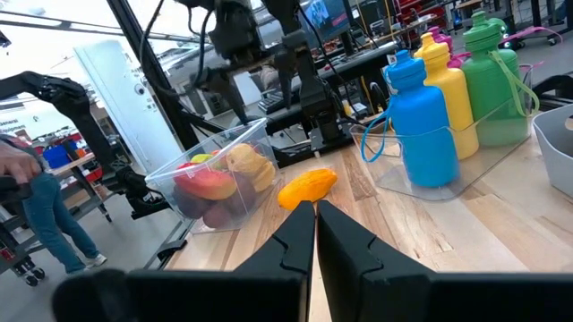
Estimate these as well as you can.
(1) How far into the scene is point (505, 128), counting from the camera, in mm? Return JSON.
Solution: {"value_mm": 438}
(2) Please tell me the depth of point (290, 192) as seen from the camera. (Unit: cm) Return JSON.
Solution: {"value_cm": 51.7}
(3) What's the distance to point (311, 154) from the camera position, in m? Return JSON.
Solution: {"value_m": 0.764}
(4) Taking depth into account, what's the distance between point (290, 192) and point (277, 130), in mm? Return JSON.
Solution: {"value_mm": 714}
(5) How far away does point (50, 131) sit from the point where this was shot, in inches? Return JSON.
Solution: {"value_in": 173.6}
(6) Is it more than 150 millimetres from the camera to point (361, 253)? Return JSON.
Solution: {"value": false}
